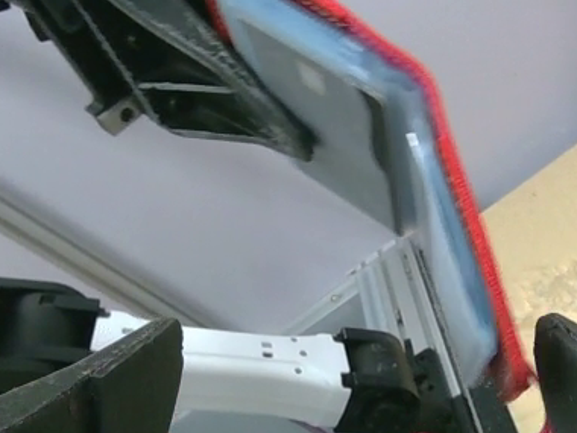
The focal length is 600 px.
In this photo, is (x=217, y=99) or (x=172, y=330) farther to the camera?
(x=217, y=99)

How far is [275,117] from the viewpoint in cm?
20.5

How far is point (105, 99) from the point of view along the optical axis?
0.829ft

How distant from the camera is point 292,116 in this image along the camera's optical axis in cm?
20.5

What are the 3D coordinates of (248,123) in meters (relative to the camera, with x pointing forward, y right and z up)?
(0.227, -0.014, 0.034)

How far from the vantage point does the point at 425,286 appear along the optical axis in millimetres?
706

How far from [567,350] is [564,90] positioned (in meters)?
0.619

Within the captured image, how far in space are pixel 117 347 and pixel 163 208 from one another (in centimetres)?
61.9

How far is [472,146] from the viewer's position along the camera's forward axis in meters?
0.696

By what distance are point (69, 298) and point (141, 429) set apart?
13.67 inches

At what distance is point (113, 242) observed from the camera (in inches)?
29.87

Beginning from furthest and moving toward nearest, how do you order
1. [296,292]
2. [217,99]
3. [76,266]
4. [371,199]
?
[296,292] → [76,266] → [217,99] → [371,199]

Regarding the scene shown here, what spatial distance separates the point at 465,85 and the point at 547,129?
0.396 feet

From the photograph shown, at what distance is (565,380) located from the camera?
11.9cm

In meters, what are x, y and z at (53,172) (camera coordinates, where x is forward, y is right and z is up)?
(0.702, -0.259, 0.048)

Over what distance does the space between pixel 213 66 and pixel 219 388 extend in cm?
29.4

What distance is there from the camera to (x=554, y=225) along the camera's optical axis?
607 millimetres

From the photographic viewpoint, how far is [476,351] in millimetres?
134

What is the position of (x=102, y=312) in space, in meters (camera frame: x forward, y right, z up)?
(0.452, -0.136, -0.071)

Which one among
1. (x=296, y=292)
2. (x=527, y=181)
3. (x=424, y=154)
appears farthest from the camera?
(x=296, y=292)

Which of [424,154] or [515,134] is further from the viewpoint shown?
[515,134]

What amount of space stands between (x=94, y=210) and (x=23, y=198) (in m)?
0.077

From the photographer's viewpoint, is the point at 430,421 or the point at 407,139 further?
the point at 430,421
